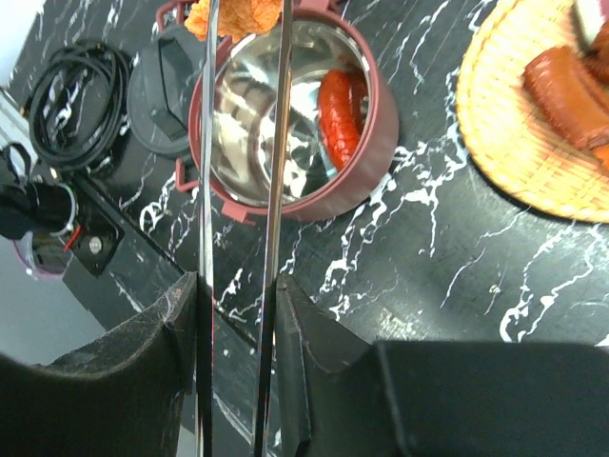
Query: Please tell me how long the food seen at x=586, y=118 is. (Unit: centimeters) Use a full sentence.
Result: The longest side of the food seen at x=586, y=118 is approximately 7.1 centimeters.
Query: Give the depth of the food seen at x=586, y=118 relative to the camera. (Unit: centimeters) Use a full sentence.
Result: The food seen at x=586, y=118 is at a depth of 24.2 centimeters.
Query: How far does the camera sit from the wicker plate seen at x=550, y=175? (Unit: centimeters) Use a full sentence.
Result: From the lens, the wicker plate seen at x=550, y=175 is about 26.8 centimeters away.
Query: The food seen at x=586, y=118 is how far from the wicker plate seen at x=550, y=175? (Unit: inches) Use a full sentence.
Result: The estimated distance from the food seen at x=586, y=118 to the wicker plate seen at x=550, y=175 is 1.6 inches.
